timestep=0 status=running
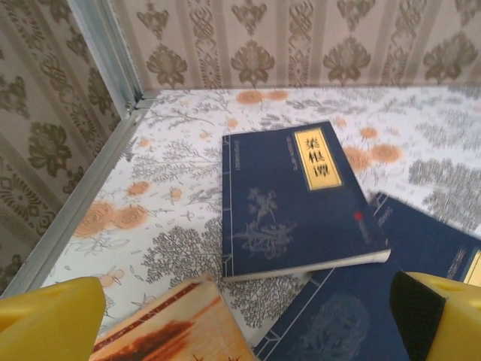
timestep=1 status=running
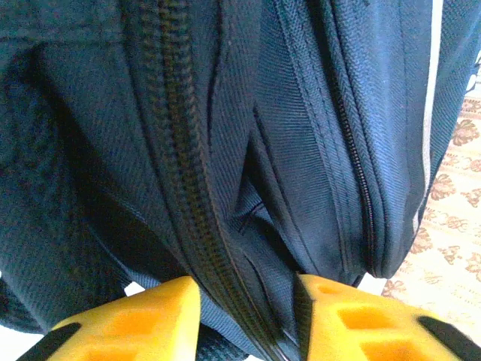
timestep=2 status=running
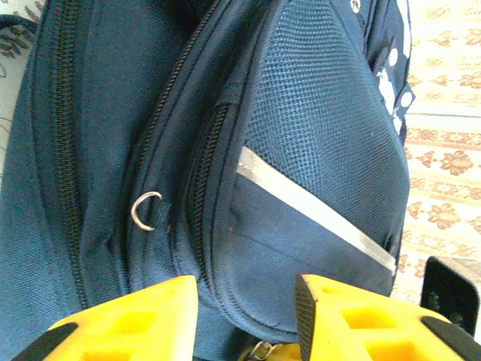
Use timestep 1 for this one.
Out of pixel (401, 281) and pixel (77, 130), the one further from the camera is pixel (401, 281).
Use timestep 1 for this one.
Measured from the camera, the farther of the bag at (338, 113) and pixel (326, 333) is the bag at (338, 113).
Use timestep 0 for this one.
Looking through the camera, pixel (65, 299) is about 0.08m away.
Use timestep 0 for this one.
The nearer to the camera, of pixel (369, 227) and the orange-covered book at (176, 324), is the orange-covered book at (176, 324).
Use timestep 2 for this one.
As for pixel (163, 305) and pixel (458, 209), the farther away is pixel (458, 209).
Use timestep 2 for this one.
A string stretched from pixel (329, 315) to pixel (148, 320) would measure 0.04m.
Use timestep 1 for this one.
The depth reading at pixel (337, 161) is 0.10m.
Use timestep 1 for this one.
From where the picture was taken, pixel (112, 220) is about 0.08m away.
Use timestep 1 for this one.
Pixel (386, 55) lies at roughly 0.09m from the camera.
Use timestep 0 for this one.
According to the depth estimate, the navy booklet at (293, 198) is 0.28m from the camera.
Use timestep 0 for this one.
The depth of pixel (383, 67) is 0.43m.
